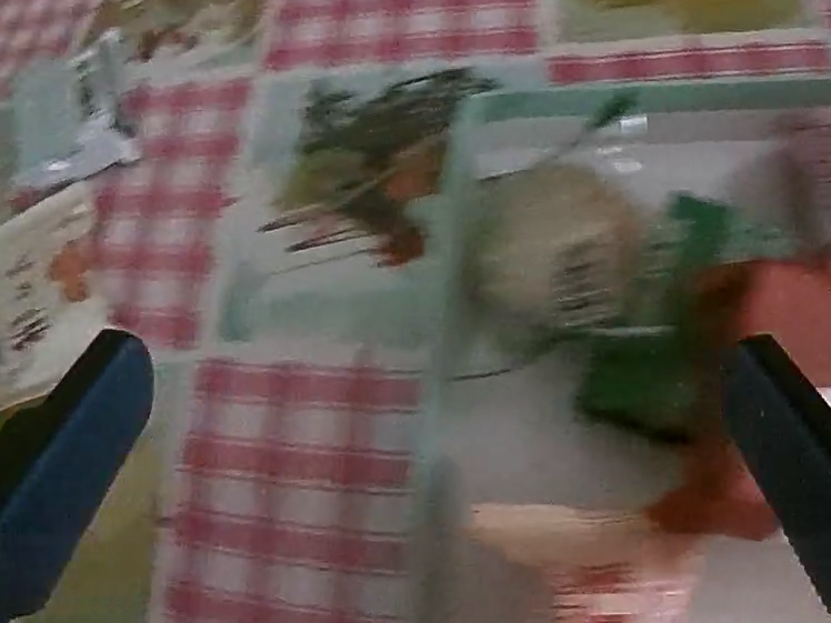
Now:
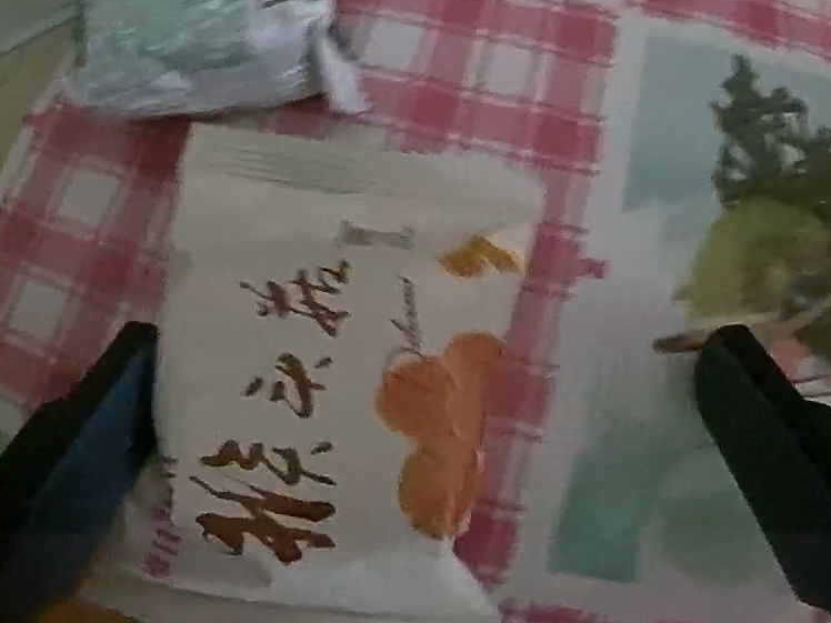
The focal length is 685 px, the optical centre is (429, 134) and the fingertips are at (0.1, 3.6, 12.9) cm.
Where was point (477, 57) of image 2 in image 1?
[188, 121]
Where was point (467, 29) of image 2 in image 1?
[185, 108]
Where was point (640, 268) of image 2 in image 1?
[253, 196]
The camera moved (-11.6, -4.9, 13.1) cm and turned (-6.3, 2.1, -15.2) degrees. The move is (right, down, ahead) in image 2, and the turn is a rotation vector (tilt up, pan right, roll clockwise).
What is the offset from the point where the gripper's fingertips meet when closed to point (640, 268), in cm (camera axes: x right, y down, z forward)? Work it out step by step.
Same point in image 1: (253, 196)
Lens distortion: small
With the camera's turn undone = (253, 196) rotated by (6.3, -2.1, 15.2) degrees = (226, 70)
Shift in x = 226 - 640 = -414 px
Pixels from centre = 226 - 429 = -203 px
Depth = (focal length · move right - pixels from centre · move ahead) / shift = (685 · (-11.6) - (-203) · 13.1) / (-414) = (-7946 - (-2659.3)) / (-414) = -5286.7 / (-414) = 12.8 cm
Right of the camera ≈ 4.1 cm
Down from the camera ≈ 2.6 cm
Offset = (right, down, depth) - fingertips = (4.1, 2.6, 12.8) - (0.1, 3.6, 12.9) = (4.0, -1.0, -0.1) cm
Is that point where the fingertips would close? maybe
